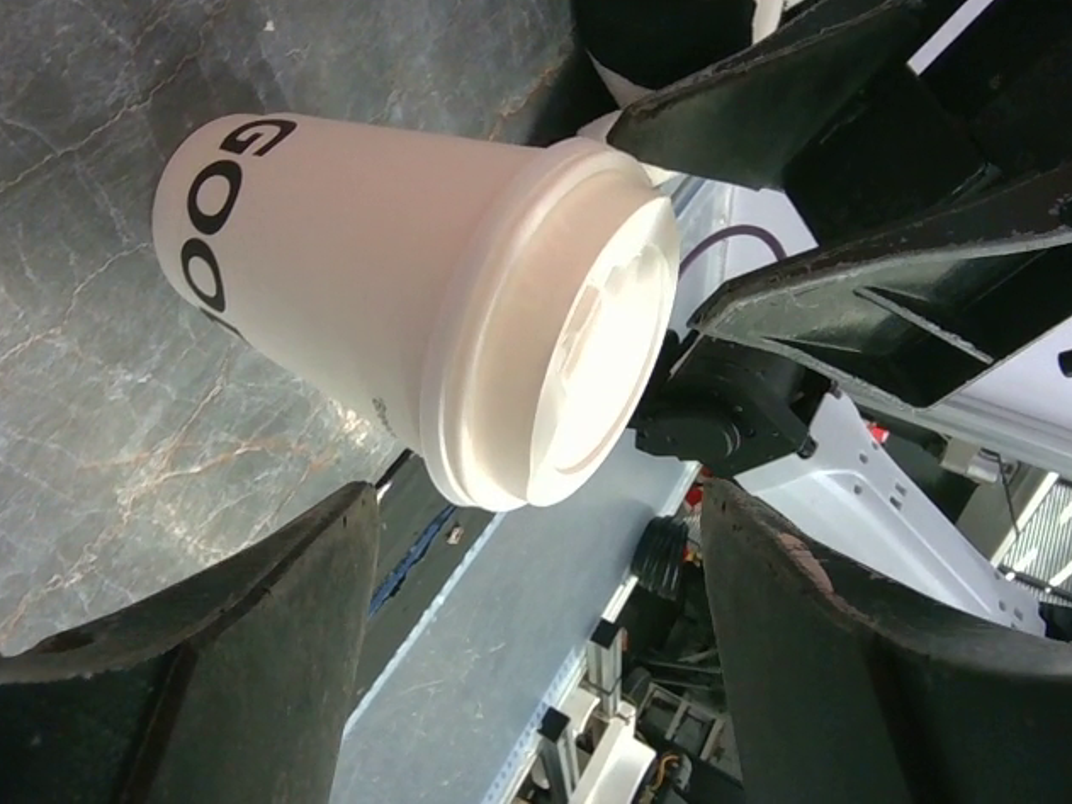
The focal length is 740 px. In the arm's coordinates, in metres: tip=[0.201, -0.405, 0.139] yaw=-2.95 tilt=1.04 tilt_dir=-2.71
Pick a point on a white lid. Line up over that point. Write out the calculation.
White lid: pixel (546, 349)
Where the gripper would land: (343, 408)
Gap right in the image ≈ 0.008 m
Gap up in the image ≈ 0.029 m
Image right, in the arm's axes = (cos(yaw), sin(yaw)) = (cos(-2.95), sin(-2.95)) = (-0.982, -0.190)
Image up, in the arm's axes = (-sin(yaw), cos(yaw)) = (0.190, -0.982)
Move = gap right × image right + gap up × image up = 0.008 × (-0.982, -0.190) + 0.029 × (0.190, -0.982) = (-0.002, -0.030) m
New position = tip + move = (0.201, -0.405) + (-0.002, -0.030) = (0.199, -0.435) m
Distance to move = √((-0.002)² + (-0.030)²) = 0.030 m
Lined up to begin with (within 0.02 m)? 0.030 ≥ 0.02, so no
